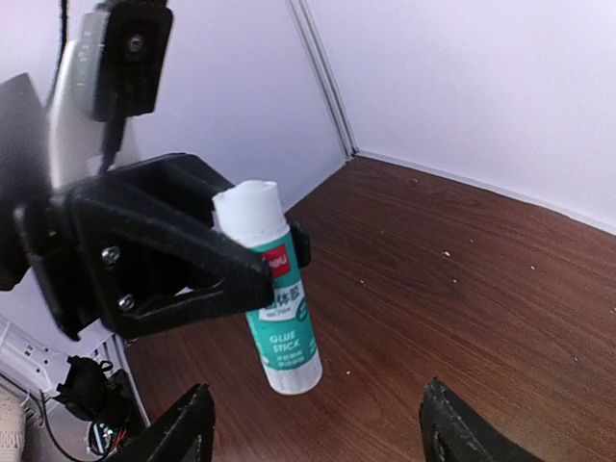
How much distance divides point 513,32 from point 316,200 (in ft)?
1.682

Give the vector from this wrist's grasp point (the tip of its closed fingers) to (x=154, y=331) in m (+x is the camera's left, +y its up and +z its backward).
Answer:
(0.064, 0.014, -0.022)

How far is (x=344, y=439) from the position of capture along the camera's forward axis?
1.087 feet

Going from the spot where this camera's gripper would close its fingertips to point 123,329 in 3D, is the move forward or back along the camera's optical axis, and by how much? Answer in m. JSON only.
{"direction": "forward", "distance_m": 0.021}

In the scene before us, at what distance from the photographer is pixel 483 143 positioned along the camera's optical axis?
528 millimetres

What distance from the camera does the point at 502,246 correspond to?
0.452 meters

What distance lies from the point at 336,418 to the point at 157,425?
35.1 cm

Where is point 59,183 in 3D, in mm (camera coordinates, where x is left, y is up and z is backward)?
(112, 20, -114)

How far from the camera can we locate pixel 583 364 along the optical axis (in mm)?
276

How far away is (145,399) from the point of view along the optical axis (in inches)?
17.90

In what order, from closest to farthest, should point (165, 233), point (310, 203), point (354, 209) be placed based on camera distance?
point (165, 233) < point (354, 209) < point (310, 203)

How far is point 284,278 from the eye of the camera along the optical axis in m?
0.106

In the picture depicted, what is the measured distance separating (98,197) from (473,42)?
54.3 cm

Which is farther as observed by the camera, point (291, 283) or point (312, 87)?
point (312, 87)

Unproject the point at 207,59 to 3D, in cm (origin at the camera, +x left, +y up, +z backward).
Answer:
(20.2, 32.7, -54.9)

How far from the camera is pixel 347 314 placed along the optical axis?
1.539ft

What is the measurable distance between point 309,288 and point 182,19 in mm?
542

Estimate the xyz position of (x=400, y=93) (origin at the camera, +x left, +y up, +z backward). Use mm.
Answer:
(-179, 274, -608)

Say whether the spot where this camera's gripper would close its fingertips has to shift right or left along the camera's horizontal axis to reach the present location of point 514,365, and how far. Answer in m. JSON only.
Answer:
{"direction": "right", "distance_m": 0.243}

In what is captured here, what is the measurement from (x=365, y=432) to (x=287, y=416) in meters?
0.106

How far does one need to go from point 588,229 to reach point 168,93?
2.524 feet

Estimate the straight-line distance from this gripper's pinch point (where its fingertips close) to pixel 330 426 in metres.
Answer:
0.319

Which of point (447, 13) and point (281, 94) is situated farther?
point (281, 94)

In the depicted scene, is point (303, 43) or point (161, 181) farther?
point (303, 43)

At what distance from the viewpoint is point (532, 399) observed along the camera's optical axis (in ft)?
0.916

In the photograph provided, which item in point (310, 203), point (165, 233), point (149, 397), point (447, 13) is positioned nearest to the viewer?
point (165, 233)

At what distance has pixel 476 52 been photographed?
42.5 cm
